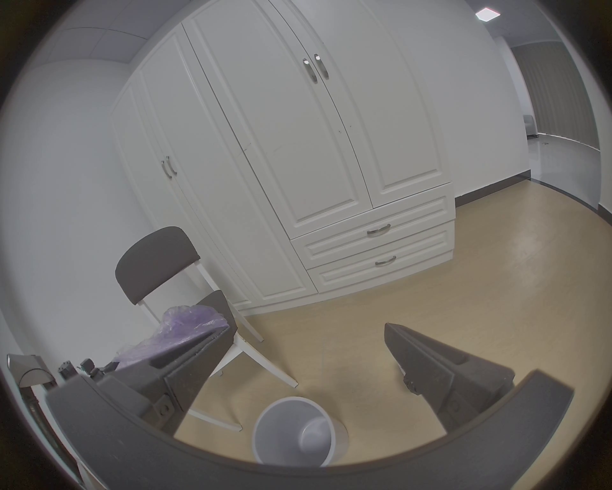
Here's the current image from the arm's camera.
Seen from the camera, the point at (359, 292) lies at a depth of 0.903 m.
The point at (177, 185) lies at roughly 0.678 m from the camera.
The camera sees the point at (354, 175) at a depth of 0.612 m.
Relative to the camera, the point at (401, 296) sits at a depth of 0.745 m.
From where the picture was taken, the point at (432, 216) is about 0.641 m away.
